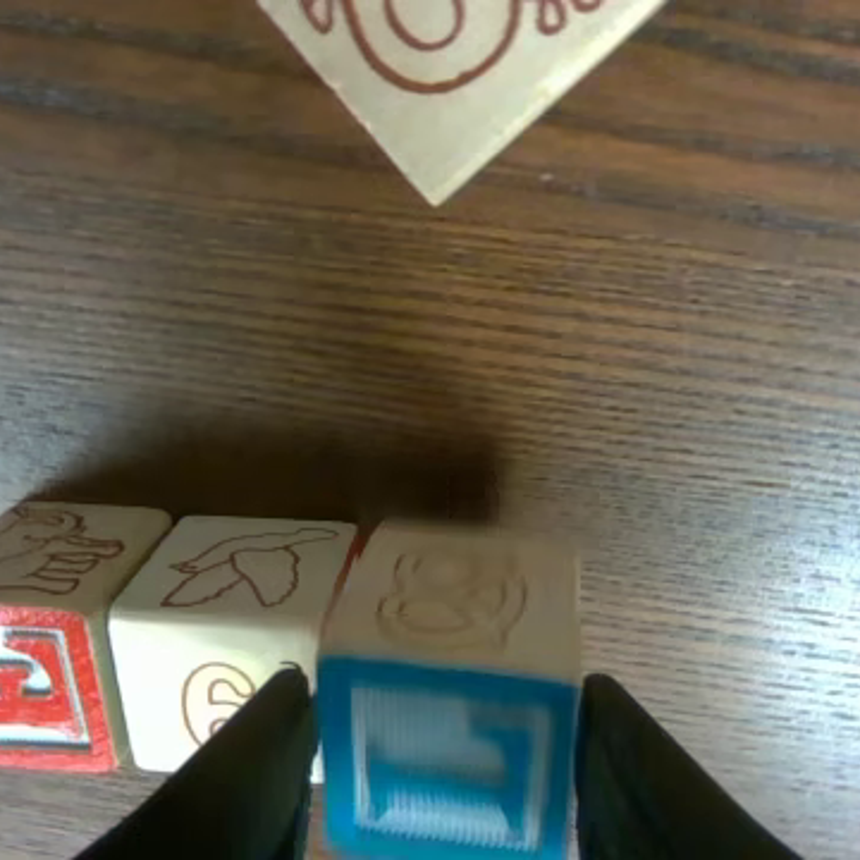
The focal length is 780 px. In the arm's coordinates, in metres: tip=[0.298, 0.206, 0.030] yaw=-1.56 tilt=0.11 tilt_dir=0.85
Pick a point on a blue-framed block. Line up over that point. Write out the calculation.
Blue-framed block: at (443, 739)
Where the gripper would land: (438, 712)
Gap right in the image ≈ 0.001 m
Gap up in the image ≈ 0.001 m
Image right, in the arm's axes = (cos(yaw), sin(yaw)) = (cos(-1.56), sin(-1.56)) = (0.011, -1.000)
Image up, in the arm's axes = (-sin(yaw), cos(yaw)) = (1.000, 0.011)
Move = gap right × image right + gap up × image up = 0.001 × (0.011, -1.000) + 0.001 × (1.000, 0.011) = (0.001, -0.001) m
Goal = tip + move = (0.298, 0.206) + (0.001, -0.001) = (0.299, 0.205) m
Length of the move = √(0.001² + (-0.001)²) = 0.001 m
Lined up before the move (within 0.02 m)? 0.001 < 0.02, so yes
